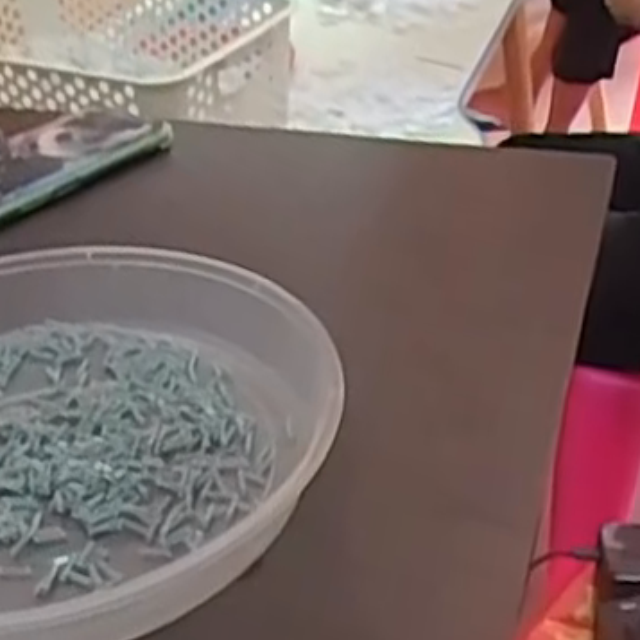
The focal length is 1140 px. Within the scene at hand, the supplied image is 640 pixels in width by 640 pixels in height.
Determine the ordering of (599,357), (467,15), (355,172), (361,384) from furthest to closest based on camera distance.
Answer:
(467,15), (599,357), (355,172), (361,384)

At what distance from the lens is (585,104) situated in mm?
2380

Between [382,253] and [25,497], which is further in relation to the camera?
[382,253]

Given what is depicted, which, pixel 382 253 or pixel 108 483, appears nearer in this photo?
pixel 108 483

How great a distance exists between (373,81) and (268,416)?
68.7 centimetres

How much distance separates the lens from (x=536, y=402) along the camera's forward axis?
49.6 centimetres

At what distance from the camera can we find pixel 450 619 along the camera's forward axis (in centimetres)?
38.8

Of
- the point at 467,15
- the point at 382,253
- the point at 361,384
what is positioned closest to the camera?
the point at 361,384

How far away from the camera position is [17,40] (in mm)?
1091

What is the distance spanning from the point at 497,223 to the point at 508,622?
11.32 inches

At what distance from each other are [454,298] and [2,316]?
23.1 centimetres

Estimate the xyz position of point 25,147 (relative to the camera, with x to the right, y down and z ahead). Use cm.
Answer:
(-18.4, -10.7, 71.5)

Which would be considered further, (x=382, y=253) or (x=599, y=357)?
(x=599, y=357)

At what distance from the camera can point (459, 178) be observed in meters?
0.663

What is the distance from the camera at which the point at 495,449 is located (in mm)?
462

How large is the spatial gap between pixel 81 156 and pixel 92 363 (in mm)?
219

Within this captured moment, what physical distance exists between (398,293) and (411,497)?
0.515 ft

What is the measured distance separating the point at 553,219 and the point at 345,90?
491 mm

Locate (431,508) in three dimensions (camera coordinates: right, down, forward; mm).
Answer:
(42, 71, 431)

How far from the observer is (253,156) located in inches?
28.32

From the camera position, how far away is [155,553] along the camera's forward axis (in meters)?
0.410

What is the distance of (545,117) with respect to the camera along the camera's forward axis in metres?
2.445

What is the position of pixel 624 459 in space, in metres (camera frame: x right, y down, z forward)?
(0.279, 0.128, 1.036)
